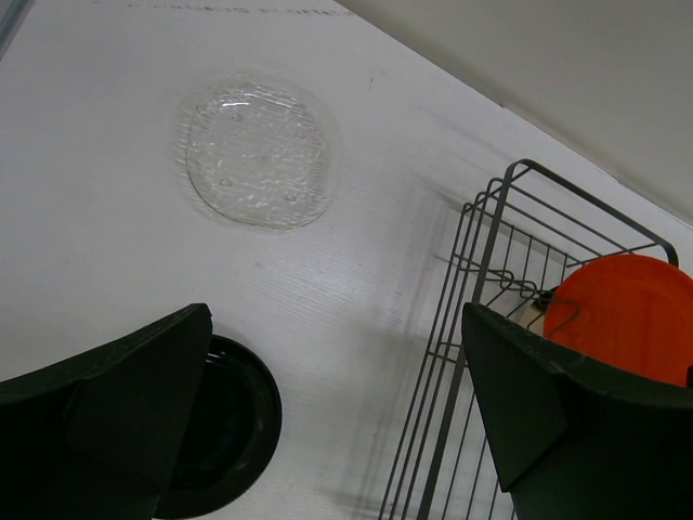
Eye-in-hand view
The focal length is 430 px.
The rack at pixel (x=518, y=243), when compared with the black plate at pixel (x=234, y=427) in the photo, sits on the right.
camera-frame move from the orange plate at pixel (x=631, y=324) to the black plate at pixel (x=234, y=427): 365 mm to the left, 87 mm down and 22 mm back
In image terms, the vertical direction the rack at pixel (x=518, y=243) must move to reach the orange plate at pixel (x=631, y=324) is down.
